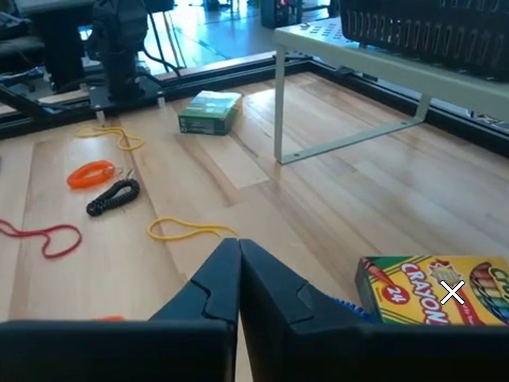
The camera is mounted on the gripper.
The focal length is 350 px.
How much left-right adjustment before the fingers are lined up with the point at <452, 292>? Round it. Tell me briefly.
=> Should be 15 cm to the right.
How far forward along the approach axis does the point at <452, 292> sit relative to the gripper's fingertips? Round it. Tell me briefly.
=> The point at <452, 292>: 9 cm.
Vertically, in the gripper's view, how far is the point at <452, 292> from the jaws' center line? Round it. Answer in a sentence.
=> Moving 8 cm down aligns it.
